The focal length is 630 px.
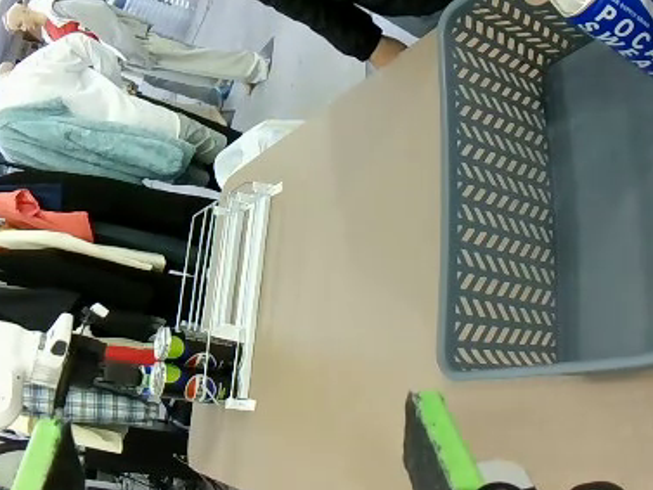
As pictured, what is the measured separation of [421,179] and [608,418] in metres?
0.38

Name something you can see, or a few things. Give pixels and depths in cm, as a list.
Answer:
- basket (497, 172): 50.8 cm

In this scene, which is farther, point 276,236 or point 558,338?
point 276,236

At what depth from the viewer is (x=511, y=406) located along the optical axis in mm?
530

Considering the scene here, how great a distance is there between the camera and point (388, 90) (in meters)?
0.83

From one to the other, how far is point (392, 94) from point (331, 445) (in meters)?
0.47

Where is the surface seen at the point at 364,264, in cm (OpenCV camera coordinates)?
(4.9, 2.4, 80.0)

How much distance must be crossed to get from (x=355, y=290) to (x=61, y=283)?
0.99 m

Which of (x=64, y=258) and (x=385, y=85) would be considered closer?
(x=385, y=85)

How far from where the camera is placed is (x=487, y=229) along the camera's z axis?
1.599 ft

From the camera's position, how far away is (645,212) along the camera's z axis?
0.45 m

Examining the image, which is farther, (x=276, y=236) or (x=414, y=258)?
(x=276, y=236)

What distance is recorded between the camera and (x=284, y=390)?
909 millimetres

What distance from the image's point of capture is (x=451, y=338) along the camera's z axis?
448 millimetres

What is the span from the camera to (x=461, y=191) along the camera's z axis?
1.576 ft

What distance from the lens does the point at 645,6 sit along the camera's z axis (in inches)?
14.93

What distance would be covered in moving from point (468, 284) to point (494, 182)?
93 mm

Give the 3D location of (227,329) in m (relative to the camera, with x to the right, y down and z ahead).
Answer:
(-0.181, 0.159, 1.150)
